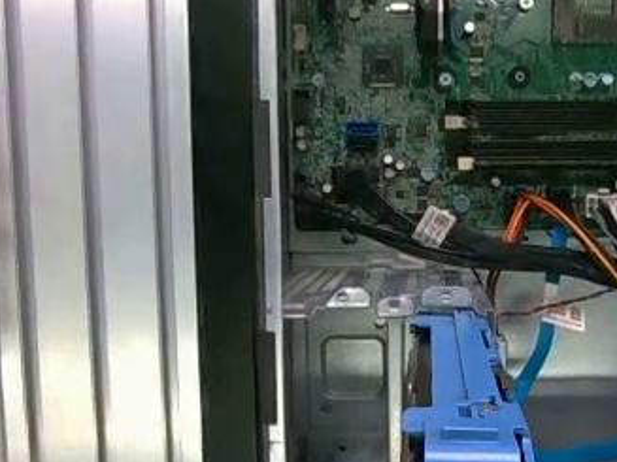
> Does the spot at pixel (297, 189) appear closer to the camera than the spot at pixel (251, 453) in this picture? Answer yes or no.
no
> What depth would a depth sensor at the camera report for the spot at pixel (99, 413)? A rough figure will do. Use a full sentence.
The distance between the lens and the spot at pixel (99, 413) is 451 mm.
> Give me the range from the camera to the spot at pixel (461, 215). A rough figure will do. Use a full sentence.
The distance between the lens and the spot at pixel (461, 215) is 388 mm.
